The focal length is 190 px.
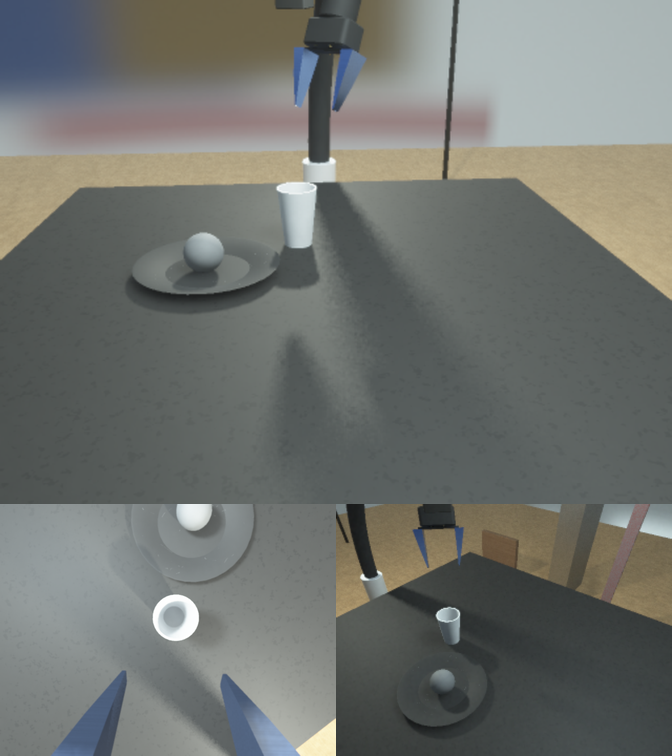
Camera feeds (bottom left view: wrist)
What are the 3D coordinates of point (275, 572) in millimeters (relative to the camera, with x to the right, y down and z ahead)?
(231, -124, 405)

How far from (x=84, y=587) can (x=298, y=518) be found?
474 mm

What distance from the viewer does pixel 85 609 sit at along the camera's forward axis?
16.22 inches

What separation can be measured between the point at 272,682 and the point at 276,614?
152mm

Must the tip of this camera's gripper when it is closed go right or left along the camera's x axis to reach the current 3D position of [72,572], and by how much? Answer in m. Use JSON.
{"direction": "left", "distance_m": 0.211}

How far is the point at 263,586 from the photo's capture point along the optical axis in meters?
0.41

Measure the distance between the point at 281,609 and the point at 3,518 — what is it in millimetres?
621

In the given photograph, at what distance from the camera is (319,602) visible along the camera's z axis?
0.41m

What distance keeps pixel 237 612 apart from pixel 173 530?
0.22 metres

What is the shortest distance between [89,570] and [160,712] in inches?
13.79

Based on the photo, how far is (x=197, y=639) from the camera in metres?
0.42

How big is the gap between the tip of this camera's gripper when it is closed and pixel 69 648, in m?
0.33

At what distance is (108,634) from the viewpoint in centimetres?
41.7

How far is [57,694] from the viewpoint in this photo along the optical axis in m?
0.43

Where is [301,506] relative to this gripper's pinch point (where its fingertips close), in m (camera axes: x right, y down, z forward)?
(0.272, -0.300, 0.221)

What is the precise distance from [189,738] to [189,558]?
0.40 metres

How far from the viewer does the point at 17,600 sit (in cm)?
41.0

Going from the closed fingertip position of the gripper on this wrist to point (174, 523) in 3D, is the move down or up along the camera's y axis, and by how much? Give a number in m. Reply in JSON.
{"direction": "up", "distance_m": 0.265}

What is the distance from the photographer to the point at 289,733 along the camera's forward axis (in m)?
0.44

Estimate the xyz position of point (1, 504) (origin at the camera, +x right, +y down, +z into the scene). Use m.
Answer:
(-0.347, -0.261, 0.393)

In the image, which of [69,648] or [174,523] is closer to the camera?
[174,523]

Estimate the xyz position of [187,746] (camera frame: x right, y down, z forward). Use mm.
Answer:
(47, 269, 440)

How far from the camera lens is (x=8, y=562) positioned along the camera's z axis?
0.40 m
